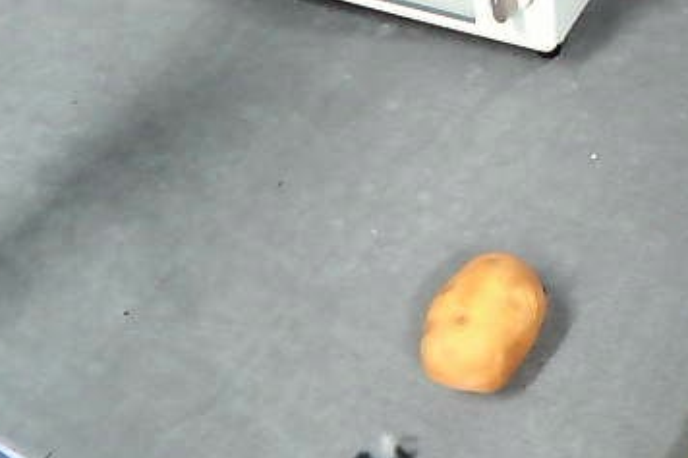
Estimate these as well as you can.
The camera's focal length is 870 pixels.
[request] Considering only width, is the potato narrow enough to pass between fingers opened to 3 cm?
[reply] Nope
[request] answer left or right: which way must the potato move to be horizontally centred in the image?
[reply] Left
